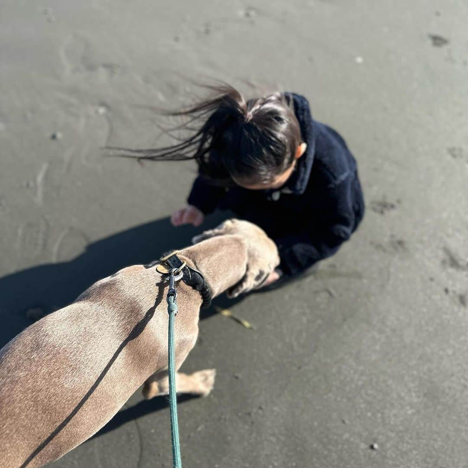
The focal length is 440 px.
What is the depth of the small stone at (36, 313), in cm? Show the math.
Opposite edges: (25, 314), (44, 314)
Actual size: about 11.3 cm
Size in the image = 44 - 25 = 19 px
Depth = focal length * actual size / size in the image = 440 * 11.3 / 19 = 261.7 cm
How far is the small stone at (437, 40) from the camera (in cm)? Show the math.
Opposite edges: (428, 38), (449, 41)
Actual size: about 18.2 cm
Size in the image = sqrt((449 - 428)^2 + (41 - 38)^2) = 21 px
Depth = focal length * actual size / size in the image = 440 * 18.2 / 21 = 381.3 cm
